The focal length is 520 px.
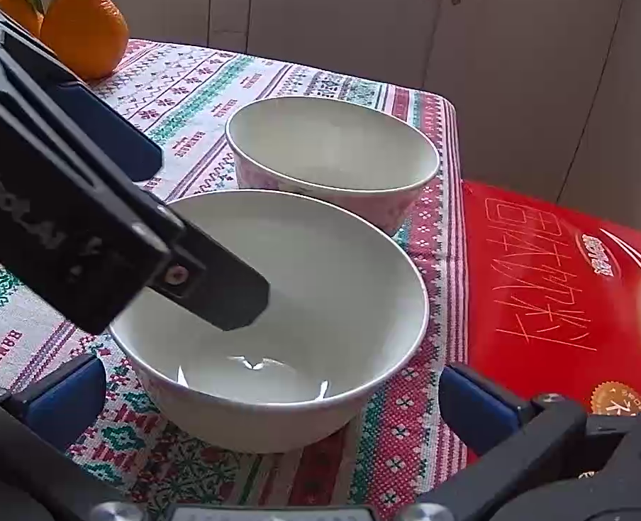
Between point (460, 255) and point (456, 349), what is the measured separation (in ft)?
0.251

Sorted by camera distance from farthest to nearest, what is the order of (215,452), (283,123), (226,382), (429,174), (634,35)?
(634,35) > (283,123) > (429,174) > (226,382) > (215,452)

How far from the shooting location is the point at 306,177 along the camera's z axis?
31.1cm

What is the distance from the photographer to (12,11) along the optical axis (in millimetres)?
393

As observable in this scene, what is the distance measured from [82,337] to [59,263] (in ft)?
0.484

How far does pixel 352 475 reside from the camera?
0.177 metres

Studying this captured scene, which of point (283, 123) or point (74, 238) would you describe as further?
point (283, 123)

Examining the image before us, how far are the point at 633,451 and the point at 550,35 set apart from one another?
1.084 metres

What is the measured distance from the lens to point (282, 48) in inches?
41.19

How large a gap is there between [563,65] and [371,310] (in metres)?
1.013

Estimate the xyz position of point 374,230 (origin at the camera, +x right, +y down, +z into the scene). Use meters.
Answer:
(0.021, -0.012, 0.205)

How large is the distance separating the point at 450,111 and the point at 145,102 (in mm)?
278

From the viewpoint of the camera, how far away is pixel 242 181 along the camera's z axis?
0.820 feet

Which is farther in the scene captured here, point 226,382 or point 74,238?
point 226,382

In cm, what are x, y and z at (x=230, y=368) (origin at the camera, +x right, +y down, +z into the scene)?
(-3.6, 4.4, 20.7)

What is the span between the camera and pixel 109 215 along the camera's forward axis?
78mm

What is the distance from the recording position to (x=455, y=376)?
0.422 ft

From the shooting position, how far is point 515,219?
355 mm

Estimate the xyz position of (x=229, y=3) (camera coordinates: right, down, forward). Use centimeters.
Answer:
(-18.2, -53.4, 99.6)

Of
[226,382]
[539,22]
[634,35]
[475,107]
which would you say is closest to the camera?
[226,382]

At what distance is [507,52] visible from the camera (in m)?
0.980

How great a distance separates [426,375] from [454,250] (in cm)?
10.0

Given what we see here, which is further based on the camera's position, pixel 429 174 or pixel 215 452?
pixel 429 174
